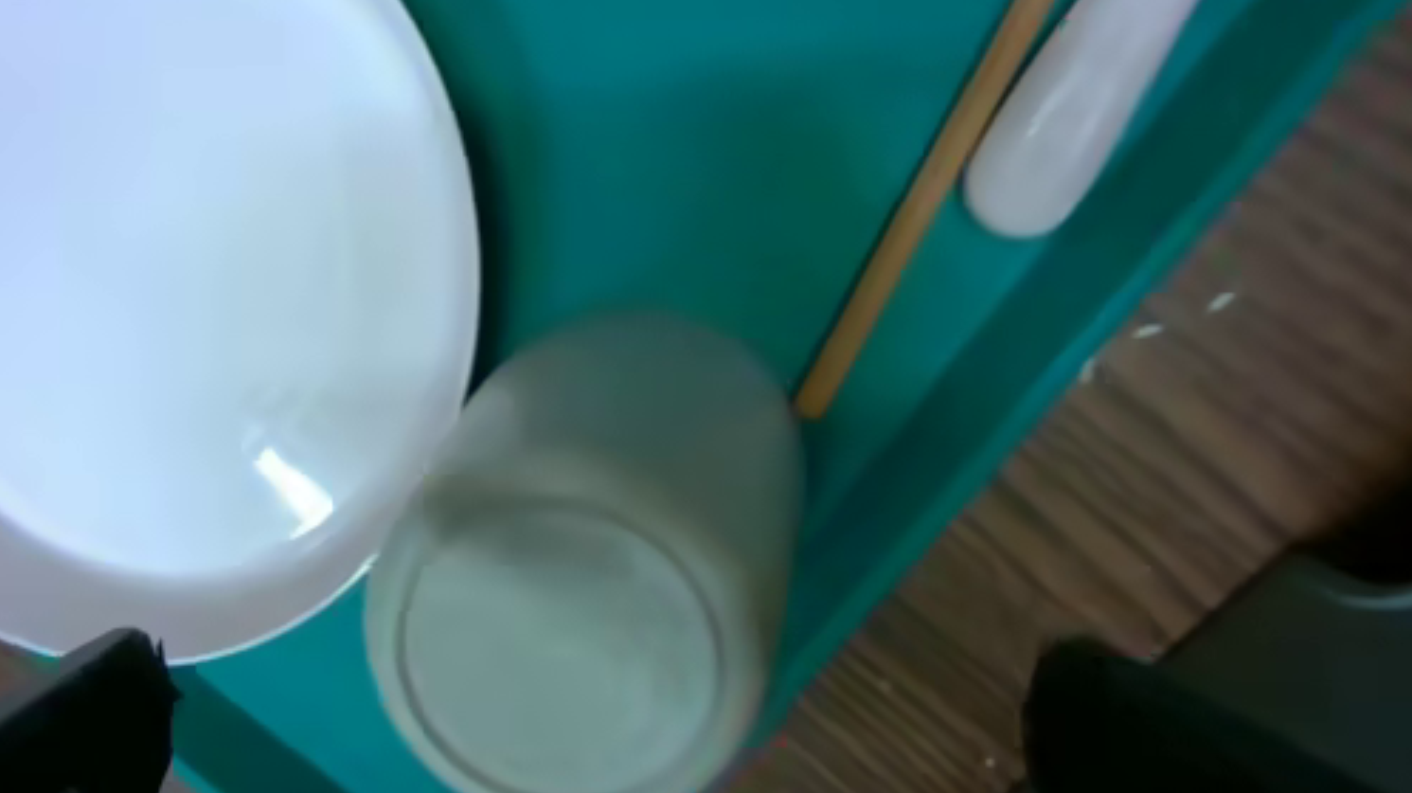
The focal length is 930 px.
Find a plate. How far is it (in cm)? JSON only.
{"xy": [95, 237], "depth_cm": 22.1}
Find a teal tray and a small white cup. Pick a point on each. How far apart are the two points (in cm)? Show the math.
Teal tray: at (777, 66), depth ≈ 19.0 cm
Small white cup: at (578, 589), depth ≈ 12.1 cm
Difference in the image plane ≈ 9.8 cm
Depth difference = 19.0 − 12.1 = 6.9 cm
Straight-line distance = √(difference in the image plane² + depth difference²) = √(9.8² + 6.9²) = 12.0 cm
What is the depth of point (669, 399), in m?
0.15
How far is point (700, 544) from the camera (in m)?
0.12
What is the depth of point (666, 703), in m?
0.12
